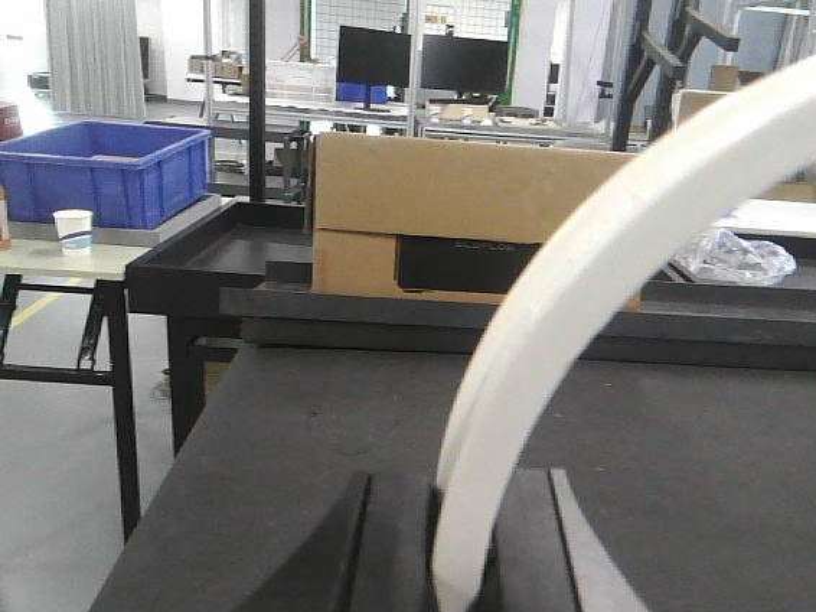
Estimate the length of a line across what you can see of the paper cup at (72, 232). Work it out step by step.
Real span ≈ 8.6 cm
Edges: (72, 210), (72, 254)
Apparent span = 254 − 210 = 44 px
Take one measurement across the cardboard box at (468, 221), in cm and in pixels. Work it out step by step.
Real span ≈ 20.7 cm
Edges: (463, 300), (474, 143)
Apparent span = √((474 − 463)² + (300 − 143)²) = 157 px
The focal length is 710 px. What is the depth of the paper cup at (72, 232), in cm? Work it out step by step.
Distance = focal length × real span / apparent span = 710 × 8.6 / 44 = 138.8 cm
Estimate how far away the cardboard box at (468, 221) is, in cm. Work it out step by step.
Distance = focal length × real span / apparent span = 710 × 20.7 / 157 = 93.6 cm
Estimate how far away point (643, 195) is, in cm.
8.1
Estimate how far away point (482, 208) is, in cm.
93.1
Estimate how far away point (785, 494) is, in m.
0.72
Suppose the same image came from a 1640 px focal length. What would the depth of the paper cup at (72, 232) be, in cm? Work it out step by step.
Distance = focal length × real span / apparent span = 1640 × 8.6 / 44 = 320.5 cm
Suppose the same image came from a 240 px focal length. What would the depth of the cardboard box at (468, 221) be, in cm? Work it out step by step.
Distance = focal length × real span / apparent span = 240 × 20.7 / 157 = 31.6 cm
